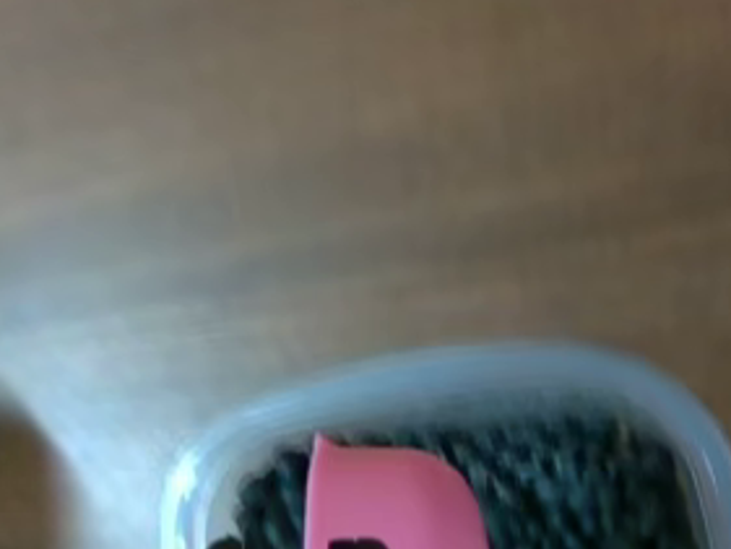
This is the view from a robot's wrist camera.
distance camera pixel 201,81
The camera is 373 millimetres from pixel 201,81.

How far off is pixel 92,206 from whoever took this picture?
Estimated at 382 millimetres.

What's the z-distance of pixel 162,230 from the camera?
The camera is 365 millimetres from pixel 162,230.

